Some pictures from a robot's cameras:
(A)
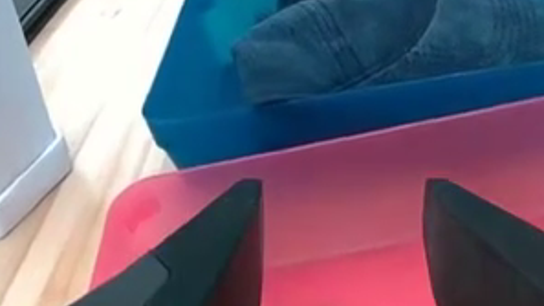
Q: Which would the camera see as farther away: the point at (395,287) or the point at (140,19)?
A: the point at (140,19)
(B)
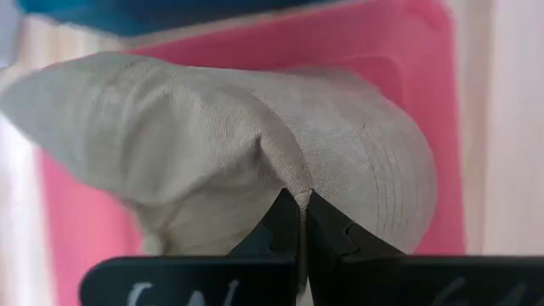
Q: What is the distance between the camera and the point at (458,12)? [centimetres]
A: 17.0 centimeters
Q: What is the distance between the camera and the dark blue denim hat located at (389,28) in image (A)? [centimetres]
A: 31.6 centimeters
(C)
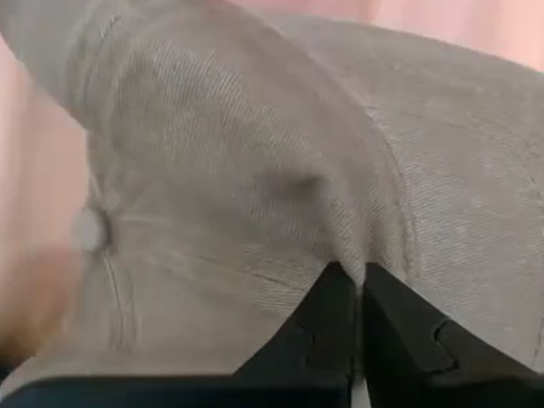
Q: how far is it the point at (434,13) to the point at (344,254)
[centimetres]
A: 15.7 centimeters
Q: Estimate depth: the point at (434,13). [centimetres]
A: 20.8 centimeters
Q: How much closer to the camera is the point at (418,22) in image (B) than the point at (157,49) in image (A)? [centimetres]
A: 36.0 centimeters
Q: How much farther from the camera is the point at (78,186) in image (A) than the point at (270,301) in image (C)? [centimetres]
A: 28.9 centimeters
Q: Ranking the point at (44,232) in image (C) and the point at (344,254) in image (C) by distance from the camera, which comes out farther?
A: the point at (44,232) in image (C)
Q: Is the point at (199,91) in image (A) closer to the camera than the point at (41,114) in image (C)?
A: no
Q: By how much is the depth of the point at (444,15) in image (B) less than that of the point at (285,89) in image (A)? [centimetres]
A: 13.4 centimeters
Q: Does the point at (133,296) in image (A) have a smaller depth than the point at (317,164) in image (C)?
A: yes
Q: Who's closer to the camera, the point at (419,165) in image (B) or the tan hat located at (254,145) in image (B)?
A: the tan hat located at (254,145) in image (B)
